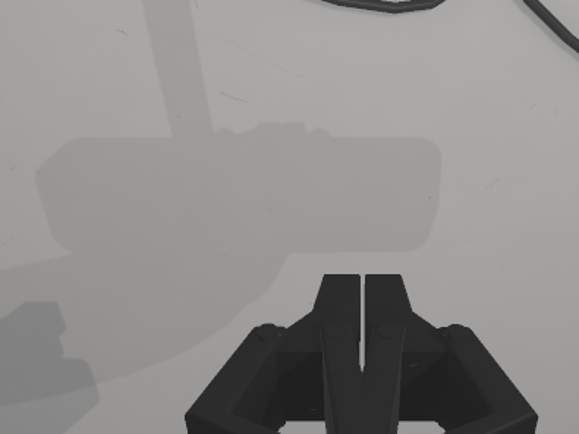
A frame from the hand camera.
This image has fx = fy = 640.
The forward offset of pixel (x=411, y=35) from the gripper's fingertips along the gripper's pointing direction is 10.1 inches.
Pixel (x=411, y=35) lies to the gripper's right.
